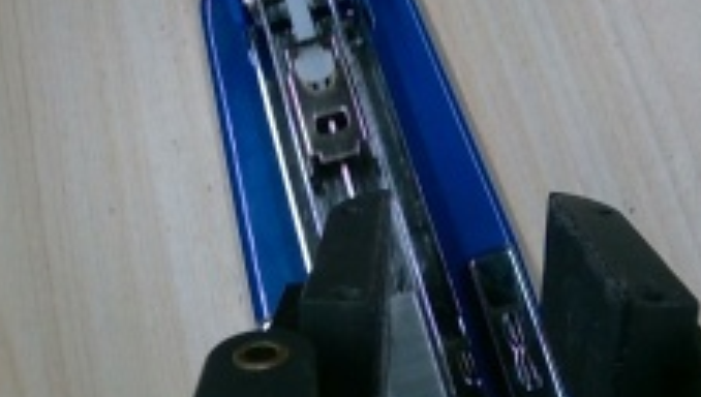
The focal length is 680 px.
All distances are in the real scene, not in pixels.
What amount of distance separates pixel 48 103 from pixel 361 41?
87 mm

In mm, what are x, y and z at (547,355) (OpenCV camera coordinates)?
(40, 32, 132)

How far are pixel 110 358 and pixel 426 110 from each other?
0.090m

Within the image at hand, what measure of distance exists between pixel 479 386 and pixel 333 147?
55 millimetres

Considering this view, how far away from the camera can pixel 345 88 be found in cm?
13.2

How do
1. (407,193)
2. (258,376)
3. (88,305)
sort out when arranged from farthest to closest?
(88,305)
(407,193)
(258,376)

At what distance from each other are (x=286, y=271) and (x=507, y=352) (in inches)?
1.90

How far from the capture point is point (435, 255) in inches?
5.45

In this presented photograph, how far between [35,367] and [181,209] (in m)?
0.048

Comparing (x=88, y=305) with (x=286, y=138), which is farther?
(x=88, y=305)

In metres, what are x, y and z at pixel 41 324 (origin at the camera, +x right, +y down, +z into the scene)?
(-0.071, 0.029, 0.162)

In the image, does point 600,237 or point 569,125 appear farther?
point 569,125

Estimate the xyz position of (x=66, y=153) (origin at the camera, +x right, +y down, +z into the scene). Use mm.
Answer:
(-69, -11, 172)

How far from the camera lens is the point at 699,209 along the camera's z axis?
5.60 inches

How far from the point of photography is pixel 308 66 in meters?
0.131

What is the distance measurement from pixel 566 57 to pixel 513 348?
7.0 cm

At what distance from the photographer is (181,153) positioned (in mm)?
166

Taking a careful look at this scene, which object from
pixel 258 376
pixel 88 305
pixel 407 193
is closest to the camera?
pixel 258 376

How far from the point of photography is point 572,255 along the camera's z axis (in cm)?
8.4

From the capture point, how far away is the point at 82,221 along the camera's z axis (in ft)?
0.546

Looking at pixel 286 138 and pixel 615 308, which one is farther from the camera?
pixel 286 138

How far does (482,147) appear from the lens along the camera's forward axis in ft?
0.506

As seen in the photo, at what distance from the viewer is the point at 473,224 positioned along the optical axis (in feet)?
0.457
